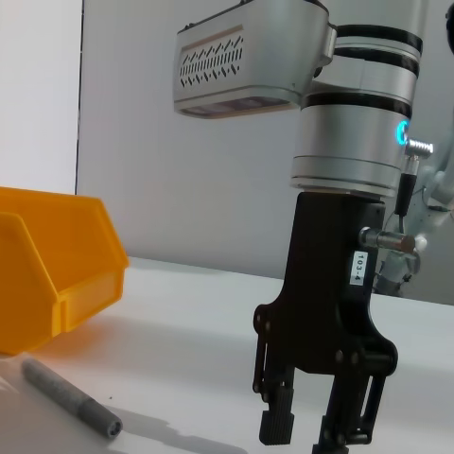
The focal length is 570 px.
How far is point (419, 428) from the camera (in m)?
0.401
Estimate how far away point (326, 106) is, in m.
0.284
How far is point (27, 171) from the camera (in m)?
0.768
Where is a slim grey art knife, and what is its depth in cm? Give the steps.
Location: (69, 396)
Opposite edges: (63, 408), (77, 388)
Span in pixels = sqrt((77 - 63)^2 + (408 - 388)^2) = 24 px
Actual span: about 1.6 cm
Distance from the camera = focal length * actual span / span in pixels = 570 * 1.6 / 24 = 38.0 cm
